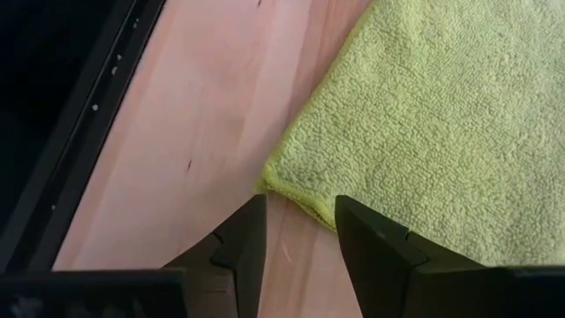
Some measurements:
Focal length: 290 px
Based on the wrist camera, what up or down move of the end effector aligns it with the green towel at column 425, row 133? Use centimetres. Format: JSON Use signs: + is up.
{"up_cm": 1.5}
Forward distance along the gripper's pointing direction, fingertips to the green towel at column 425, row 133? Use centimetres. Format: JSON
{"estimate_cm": 4.6}
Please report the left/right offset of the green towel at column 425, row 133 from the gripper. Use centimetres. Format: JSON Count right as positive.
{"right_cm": 6.3}
